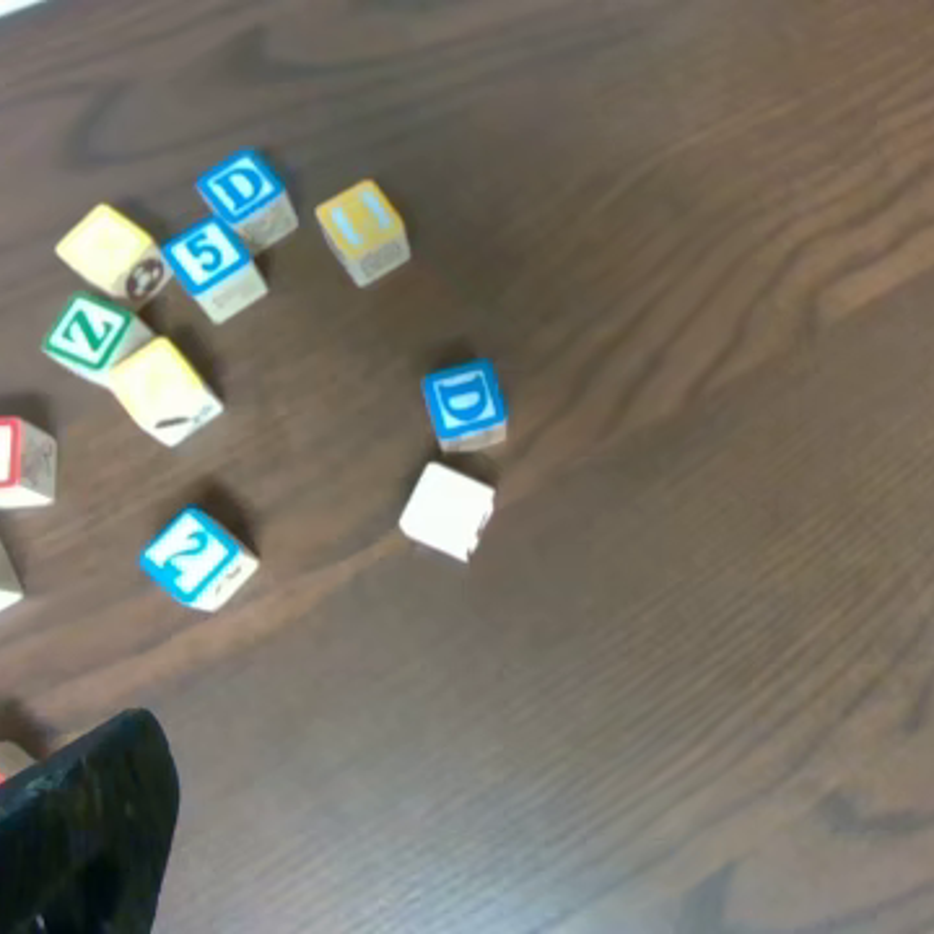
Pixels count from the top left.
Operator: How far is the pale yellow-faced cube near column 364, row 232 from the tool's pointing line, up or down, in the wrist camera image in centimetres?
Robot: 0.7 centimeters up
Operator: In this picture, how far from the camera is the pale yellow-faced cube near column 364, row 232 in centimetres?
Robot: approx. 39.1 centimeters
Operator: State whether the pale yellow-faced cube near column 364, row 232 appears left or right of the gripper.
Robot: left
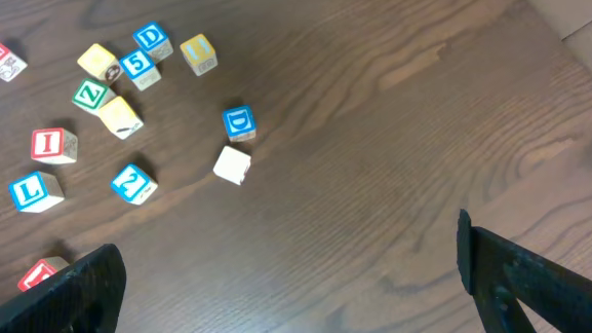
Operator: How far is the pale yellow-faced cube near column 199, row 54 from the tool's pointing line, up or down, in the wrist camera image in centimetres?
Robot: 0.7 centimeters up
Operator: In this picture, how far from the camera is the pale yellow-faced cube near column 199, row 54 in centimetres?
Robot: approx. 39.0 centimeters
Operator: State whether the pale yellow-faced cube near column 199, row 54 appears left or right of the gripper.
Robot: left
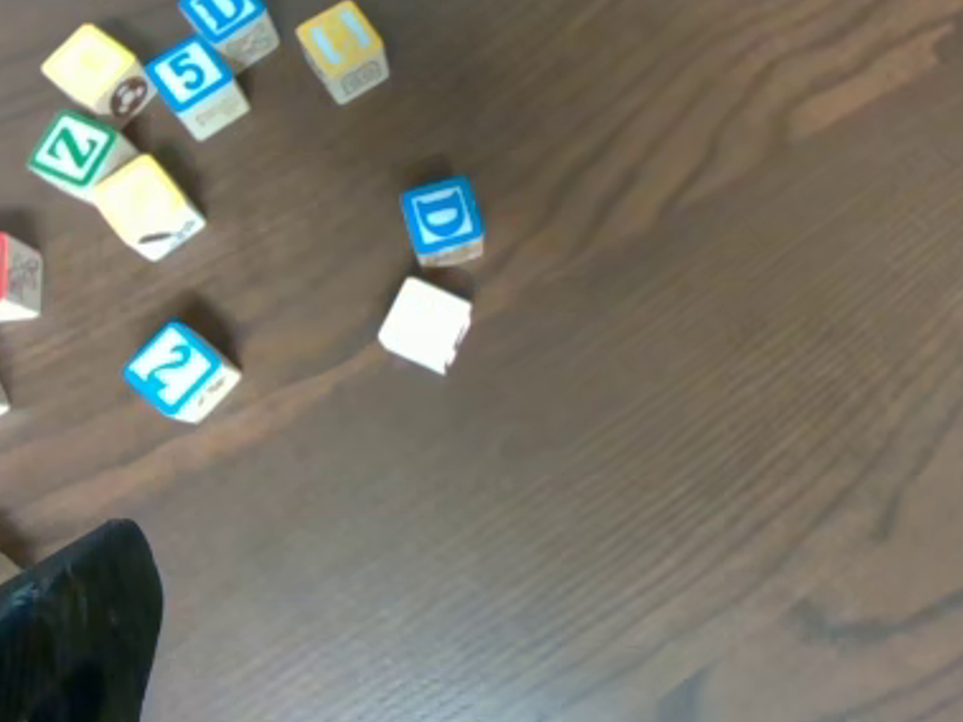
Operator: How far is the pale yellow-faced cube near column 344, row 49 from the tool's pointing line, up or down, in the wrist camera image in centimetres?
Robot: 0.8 centimeters up
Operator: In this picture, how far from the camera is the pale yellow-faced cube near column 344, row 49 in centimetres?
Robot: approx. 39.0 centimeters
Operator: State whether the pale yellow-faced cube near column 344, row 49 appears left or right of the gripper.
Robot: left
